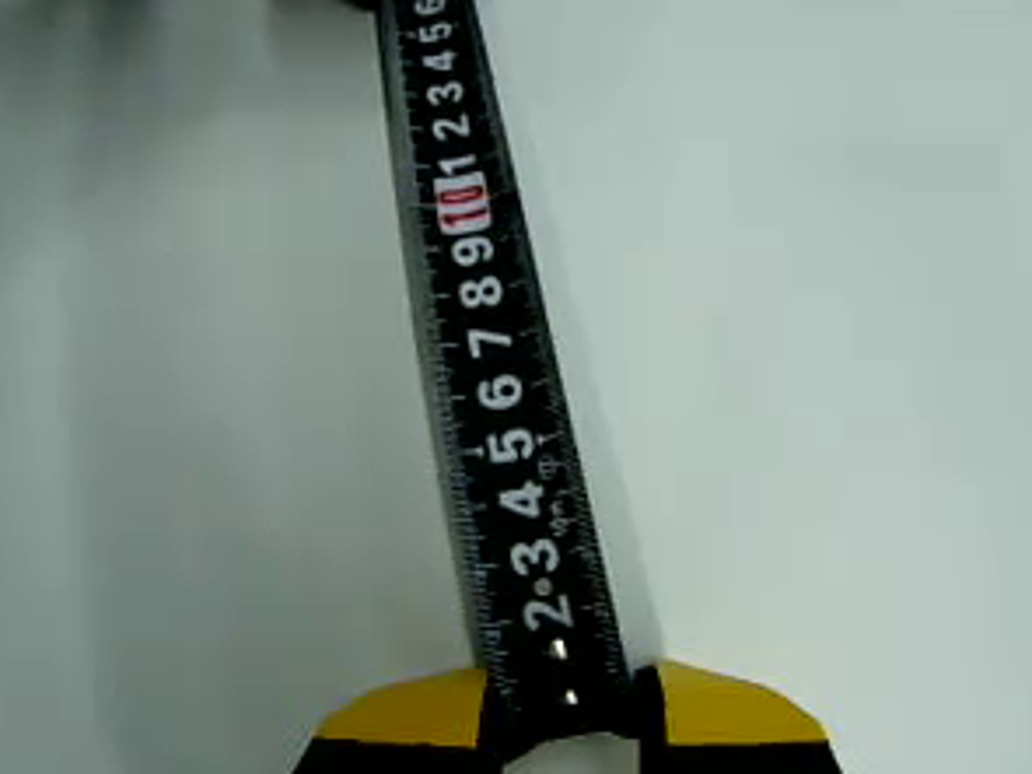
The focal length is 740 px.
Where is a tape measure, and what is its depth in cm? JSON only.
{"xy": [529, 548], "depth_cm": 11.2}
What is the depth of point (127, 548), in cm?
13.6
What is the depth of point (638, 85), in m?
0.164
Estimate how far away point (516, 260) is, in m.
0.129
